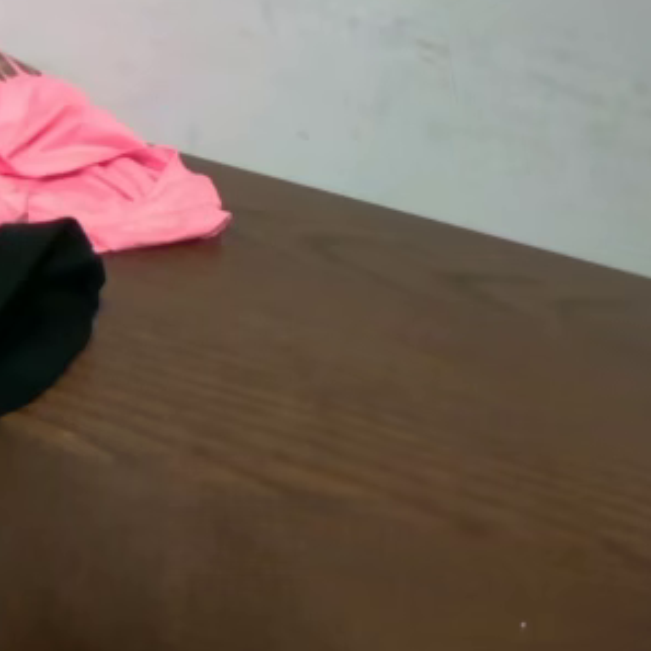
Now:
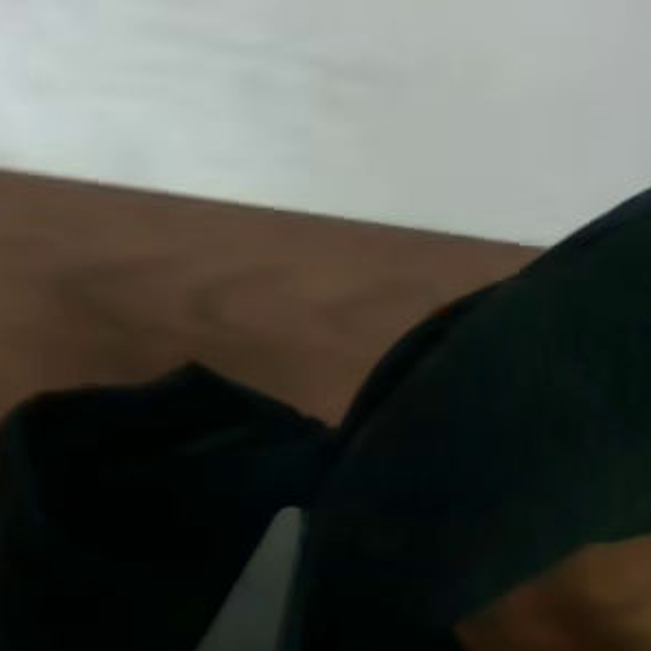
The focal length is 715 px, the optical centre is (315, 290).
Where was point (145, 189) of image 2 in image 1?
[493, 234]
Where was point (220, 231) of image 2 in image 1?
[562, 269]
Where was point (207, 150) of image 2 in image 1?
[555, 195]
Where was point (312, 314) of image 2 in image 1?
out of view
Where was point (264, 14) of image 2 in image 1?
[629, 67]
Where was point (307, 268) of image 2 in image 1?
[644, 305]
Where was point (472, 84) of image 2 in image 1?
out of view
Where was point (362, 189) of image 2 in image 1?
out of view
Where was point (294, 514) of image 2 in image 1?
on the gripper
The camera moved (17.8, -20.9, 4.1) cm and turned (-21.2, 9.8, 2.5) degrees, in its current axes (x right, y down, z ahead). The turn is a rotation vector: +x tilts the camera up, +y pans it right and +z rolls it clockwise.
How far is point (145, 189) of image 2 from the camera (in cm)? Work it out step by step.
Match in image 1: (493, 234)
Lens distortion: small
Without the rotation = (493, 234) rotated by (21.2, -9.8, -2.5) degrees = (369, -54)
Disparity in y = -54 - 189 = -243 px
Pixels from centre = -54 - 290 = -344 px
Depth = (focal length * move down - pixels from centre * move ahead) / disparity = (715 * (-20.9) - (-344) * 4.1) / (-243) = (-14943.5 - (-1410.4)) / (-243) = -13533.1 / (-243) = 55.7 cm
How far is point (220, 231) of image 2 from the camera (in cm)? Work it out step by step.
Match in image 1: (562, 269)
Lens distortion: small
Without the rotation = (562, 269) rotated by (21.2, -9.8, -2.5) degrees = (438, -14)
Disparity in y = -14 - 231 = -245 px
Pixels from centre = -14 - 290 = -304 px
Depth = (focal length * move down - pixels from centre * move ahead) / disparity = (715 * (-20.9) - (-304) * 4.1) / (-245) = (-14943.5 - (-1246.4)) / (-245) = -13697.1 / (-245) = 55.9 cm
